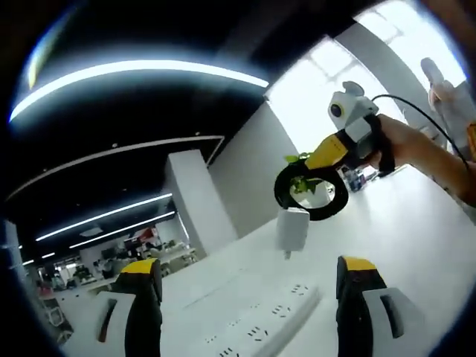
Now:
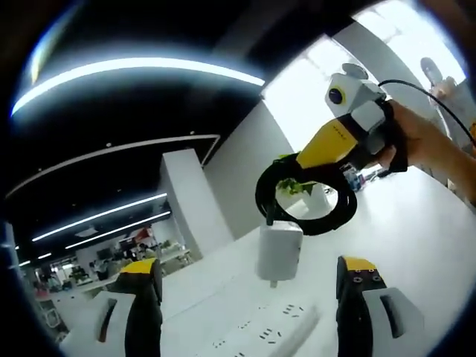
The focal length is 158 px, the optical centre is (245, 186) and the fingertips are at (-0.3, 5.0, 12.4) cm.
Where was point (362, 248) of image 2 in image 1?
[361, 240]
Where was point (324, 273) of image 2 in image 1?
[326, 262]
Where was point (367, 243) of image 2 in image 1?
[366, 238]
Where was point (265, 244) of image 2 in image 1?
[281, 223]
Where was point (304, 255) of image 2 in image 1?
[309, 242]
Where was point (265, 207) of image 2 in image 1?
[282, 197]
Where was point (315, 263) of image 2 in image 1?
[318, 252]
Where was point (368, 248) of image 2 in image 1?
[368, 242]
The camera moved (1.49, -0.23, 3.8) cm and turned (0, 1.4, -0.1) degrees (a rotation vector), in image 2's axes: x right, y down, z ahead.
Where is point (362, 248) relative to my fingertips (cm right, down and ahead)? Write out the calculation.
Same point in image 1: (361, 240)
Lens distortion: too large to triangulate
Estimated depth ≈ 22.4 cm
Right of the camera ≈ 22.6 cm
Down from the camera ≈ 11.8 cm
Offset = (right, down, depth) − fingertips = (22.6, 11.8, 22.4) − (-0.3, 5.0, 12.4) = (22.9, 6.8, 10.0) cm
Between the fingers? no
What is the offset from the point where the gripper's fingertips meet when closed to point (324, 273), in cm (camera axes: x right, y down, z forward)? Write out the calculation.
Same point in image 1: (326, 262)
Lens distortion: too large to triangulate
Estimated depth ≈ 20.4 cm
Right of the camera ≈ 12.9 cm
Down from the camera ≈ 14.1 cm
Offset = (right, down, depth) − fingertips = (12.9, 14.1, 20.4) − (-0.3, 5.0, 12.4) = (13.2, 9.1, 8.0) cm
Between the fingers? no
